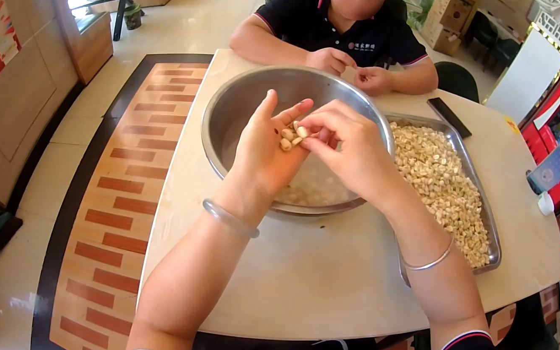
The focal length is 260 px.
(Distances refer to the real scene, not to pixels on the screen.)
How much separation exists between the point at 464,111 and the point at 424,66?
0.686 ft

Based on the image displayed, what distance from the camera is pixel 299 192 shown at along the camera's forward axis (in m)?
0.407

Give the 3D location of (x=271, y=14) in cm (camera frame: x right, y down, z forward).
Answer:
(-2.3, -46.0, 64.2)

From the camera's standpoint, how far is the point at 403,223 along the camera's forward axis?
25.2cm

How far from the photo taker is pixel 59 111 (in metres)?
1.391

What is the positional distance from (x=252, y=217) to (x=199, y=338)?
44.8 cm

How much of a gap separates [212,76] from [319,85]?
11.65 inches

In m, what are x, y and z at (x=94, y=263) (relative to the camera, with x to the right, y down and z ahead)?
(-0.874, 0.417, 0.939)

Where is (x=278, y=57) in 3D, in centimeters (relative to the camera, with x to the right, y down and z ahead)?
(-0.4, -29.0, 59.5)

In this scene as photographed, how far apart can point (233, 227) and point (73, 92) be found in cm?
204.9

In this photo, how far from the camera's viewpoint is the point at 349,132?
0.253 m

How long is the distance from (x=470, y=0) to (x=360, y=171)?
325.7cm

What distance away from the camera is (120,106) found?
279.4 cm

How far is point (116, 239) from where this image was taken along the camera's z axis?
1.030 metres

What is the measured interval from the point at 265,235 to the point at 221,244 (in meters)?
0.154

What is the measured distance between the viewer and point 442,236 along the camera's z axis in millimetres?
243

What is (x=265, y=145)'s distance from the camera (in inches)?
10.84

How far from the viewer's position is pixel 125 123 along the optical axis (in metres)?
1.401
